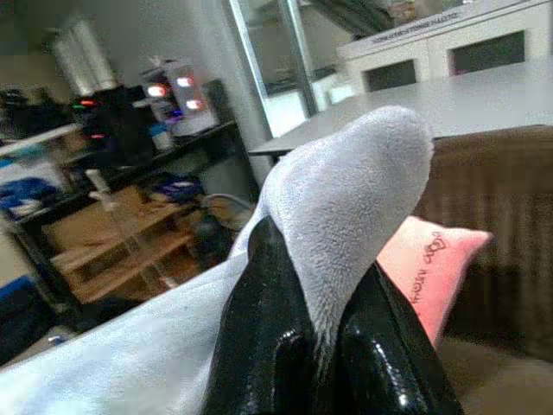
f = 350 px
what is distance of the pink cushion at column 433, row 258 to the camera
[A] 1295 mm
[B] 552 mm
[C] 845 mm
[B]
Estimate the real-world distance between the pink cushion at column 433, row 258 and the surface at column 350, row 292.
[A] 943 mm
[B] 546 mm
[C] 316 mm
[B]
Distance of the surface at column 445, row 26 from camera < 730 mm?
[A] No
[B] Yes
[A]
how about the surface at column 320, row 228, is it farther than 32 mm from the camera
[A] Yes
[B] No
[A]
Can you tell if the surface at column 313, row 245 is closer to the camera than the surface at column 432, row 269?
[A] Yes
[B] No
[A]
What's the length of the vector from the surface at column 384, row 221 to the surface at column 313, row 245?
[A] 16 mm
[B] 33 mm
[A]
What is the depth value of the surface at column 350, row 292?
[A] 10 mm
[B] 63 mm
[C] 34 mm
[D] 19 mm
[B]
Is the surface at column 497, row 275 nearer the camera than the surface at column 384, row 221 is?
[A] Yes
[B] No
[B]
